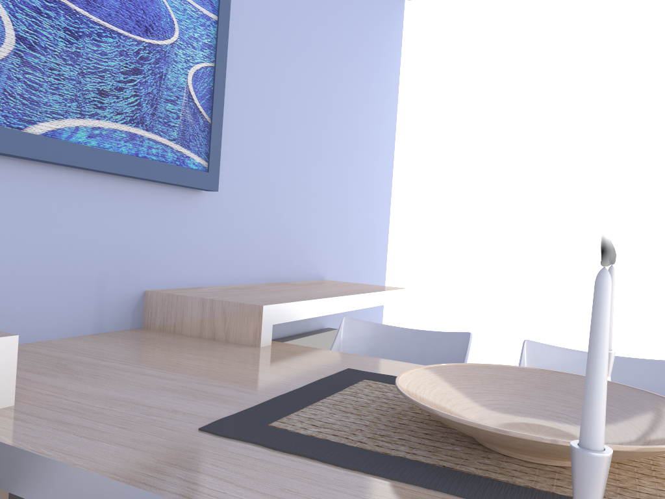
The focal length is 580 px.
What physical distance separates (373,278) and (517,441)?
9.39 ft

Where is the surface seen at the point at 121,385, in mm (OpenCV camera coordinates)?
(-429, 276, 1168)

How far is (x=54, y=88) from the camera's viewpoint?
1462mm

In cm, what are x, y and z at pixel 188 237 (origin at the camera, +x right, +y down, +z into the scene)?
(-51, -4, 206)

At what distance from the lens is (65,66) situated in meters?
1.49

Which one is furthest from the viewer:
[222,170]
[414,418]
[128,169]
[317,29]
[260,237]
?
[317,29]

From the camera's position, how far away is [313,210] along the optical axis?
9.43 ft

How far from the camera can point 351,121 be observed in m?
3.20

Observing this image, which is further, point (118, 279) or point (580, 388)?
point (118, 279)

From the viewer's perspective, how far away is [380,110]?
11.7ft

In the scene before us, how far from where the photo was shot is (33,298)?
1526 millimetres

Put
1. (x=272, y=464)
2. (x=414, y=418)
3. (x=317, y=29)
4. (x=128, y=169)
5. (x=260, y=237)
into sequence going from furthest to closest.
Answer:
1. (x=317, y=29)
2. (x=260, y=237)
3. (x=128, y=169)
4. (x=414, y=418)
5. (x=272, y=464)

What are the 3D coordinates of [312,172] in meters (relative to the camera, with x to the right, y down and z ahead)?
(-0.10, -0.38, 2.84)

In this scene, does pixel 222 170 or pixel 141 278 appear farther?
pixel 222 170

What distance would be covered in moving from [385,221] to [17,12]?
2663 millimetres

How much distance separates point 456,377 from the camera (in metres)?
1.16

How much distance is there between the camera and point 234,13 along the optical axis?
7.25ft

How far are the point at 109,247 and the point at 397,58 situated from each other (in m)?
2.62

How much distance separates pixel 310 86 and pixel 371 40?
81 centimetres

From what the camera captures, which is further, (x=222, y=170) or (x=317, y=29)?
(x=317, y=29)

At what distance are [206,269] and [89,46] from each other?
0.89 meters

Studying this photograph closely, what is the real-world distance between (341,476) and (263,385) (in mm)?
487

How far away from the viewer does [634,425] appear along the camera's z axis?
3.21ft
